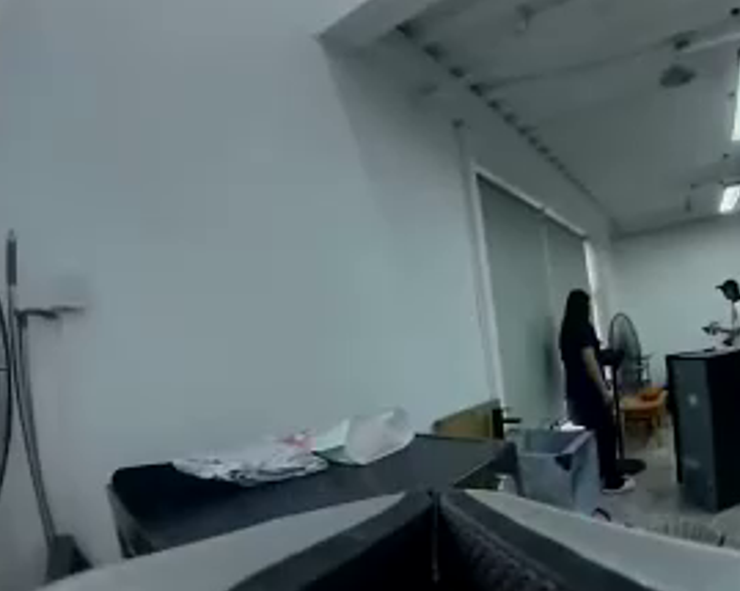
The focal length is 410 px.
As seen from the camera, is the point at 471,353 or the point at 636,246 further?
the point at 636,246

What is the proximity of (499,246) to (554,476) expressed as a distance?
1771mm

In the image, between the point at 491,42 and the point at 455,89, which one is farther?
the point at 455,89

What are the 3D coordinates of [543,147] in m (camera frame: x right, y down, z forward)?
(1.425, -1.258, 3.153)

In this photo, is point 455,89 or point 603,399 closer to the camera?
point 455,89

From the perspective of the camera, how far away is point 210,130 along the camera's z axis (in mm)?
1221

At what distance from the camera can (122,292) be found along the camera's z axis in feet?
3.240

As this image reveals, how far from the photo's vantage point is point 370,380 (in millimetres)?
1567

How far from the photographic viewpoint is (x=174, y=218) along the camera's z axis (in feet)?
3.650

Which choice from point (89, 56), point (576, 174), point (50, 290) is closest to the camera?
point (50, 290)

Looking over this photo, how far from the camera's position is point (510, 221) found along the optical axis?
10.280ft

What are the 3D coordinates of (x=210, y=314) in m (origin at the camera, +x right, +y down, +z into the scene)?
(-0.449, 0.054, 1.157)

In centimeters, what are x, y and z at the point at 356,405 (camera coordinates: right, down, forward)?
(-5.5, 40.1, 149.9)

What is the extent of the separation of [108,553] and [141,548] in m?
0.529

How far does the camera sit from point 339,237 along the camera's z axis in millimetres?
1573

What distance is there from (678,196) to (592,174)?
5.408 ft

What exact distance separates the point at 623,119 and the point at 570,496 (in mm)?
2733

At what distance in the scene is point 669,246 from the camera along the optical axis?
436.0cm

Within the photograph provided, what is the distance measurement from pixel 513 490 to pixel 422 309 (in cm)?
125.9

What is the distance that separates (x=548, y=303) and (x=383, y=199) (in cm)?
234.6

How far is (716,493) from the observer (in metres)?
1.936

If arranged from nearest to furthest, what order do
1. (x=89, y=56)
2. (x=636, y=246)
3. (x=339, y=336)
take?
(x=89, y=56) → (x=339, y=336) → (x=636, y=246)

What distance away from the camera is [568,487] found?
1.492 metres
